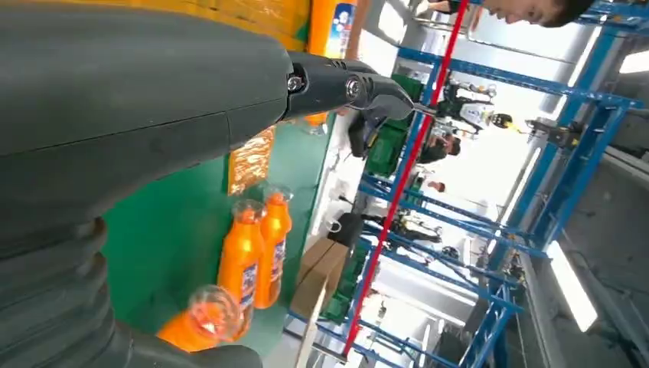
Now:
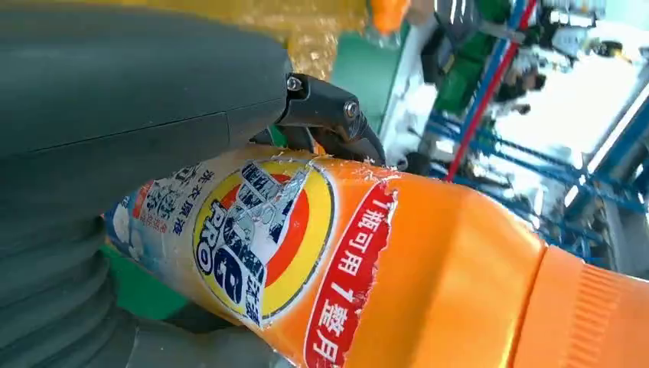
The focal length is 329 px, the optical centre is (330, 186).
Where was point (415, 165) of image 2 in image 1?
[349, 227]
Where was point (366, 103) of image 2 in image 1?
[301, 177]
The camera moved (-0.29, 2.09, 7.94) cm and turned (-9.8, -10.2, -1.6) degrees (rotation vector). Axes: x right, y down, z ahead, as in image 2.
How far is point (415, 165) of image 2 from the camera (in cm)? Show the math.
Match in image 1: (349, 227)
Lens distortion: small
Without the rotation = (349, 227) rotated by (9.8, 10.2, 1.6) degrees = (408, 172)
Disparity in x = 408 - 415 = -7 px, too small to triangulate
Estimated depth ≈ 113.6 cm
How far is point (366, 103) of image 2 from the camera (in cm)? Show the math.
Match in image 1: (301, 177)
Lens distortion: small
Without the rotation = (301, 177) rotated by (9.8, 10.2, 1.6) degrees = (361, 120)
Disparity in y = 120 - 103 = 17 px
Pixels from centre = 120 - 186 = -66 px
Depth = (focal length × move down - pixels from centre × move ahead) / disparity = (329 × 2.09 - (-66) × 7.94) / 17 = (687.61 - (-524.04)) / 17 = 1211.65 / 17 = 71.3 cm
